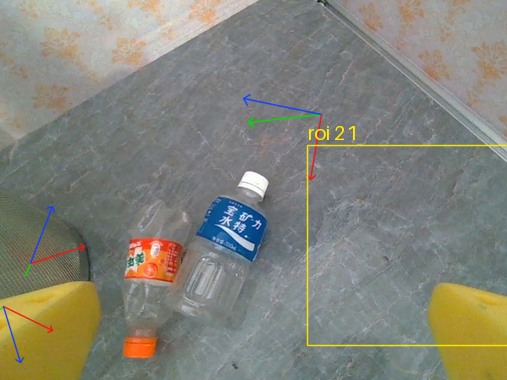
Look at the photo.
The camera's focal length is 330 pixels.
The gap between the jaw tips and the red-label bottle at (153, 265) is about 10.7 inches.
